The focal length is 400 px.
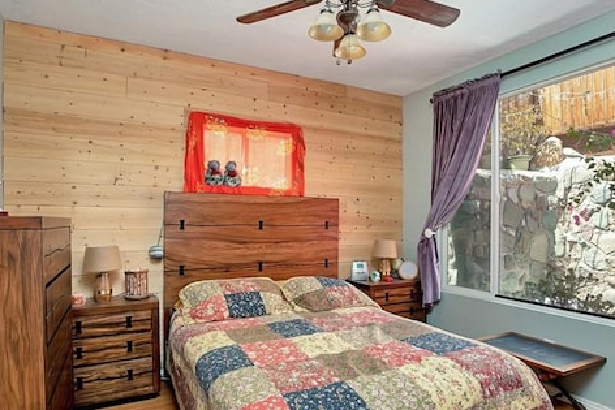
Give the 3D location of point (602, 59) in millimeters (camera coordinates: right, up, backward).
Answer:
(2020, 993, -2727)

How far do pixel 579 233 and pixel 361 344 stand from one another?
1931 mm

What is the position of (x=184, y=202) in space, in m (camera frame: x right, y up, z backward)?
(-1.02, 0.02, -3.32)

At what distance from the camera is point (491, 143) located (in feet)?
11.8

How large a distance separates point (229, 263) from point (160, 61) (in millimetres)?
1780

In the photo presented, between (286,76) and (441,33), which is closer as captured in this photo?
(441,33)

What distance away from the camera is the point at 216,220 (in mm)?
3430

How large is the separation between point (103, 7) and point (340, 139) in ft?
7.61

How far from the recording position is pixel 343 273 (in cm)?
414

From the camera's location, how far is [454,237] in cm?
394

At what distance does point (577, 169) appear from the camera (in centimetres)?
294

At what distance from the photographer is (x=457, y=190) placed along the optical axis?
3.69 m

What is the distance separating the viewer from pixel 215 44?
3.30 metres

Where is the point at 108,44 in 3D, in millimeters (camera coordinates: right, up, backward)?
(-1553, 1247, -3224)

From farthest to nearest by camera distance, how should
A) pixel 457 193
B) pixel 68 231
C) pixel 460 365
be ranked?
pixel 457 193, pixel 68 231, pixel 460 365

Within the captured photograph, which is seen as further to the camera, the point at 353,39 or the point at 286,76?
the point at 286,76

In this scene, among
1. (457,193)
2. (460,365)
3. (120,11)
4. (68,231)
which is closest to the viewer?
(460,365)

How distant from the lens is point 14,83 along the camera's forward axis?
294 centimetres

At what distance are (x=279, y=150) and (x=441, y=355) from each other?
2.43 metres

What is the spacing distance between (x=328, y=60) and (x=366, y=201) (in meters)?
1.50

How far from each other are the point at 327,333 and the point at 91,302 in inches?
70.4

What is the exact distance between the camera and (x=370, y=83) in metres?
4.18

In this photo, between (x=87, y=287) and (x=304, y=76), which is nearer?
(x=87, y=287)
